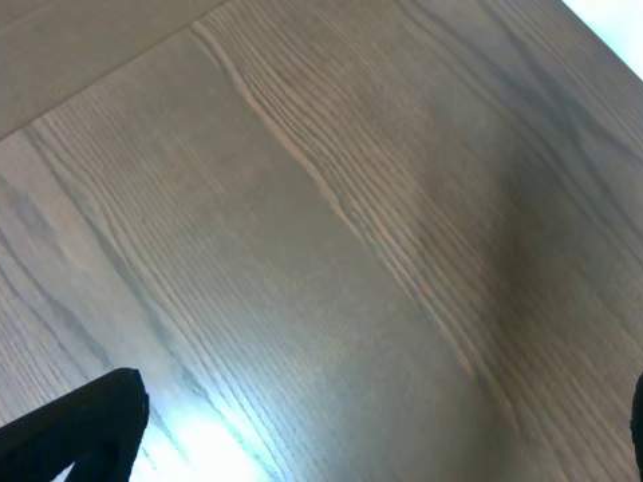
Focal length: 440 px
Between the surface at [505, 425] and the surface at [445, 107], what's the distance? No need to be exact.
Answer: The distance from the surface at [505, 425] to the surface at [445, 107] is 313 mm.
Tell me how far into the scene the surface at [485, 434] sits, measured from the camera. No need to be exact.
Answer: In this image, the depth of the surface at [485, 434] is roughly 373 mm.
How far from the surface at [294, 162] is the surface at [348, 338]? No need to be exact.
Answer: Going straight from the surface at [348, 338] to the surface at [294, 162] covers 178 mm.
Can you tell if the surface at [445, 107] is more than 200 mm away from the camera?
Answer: yes
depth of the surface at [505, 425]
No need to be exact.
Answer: As far as I can tell, the surface at [505, 425] is 375 mm from the camera.
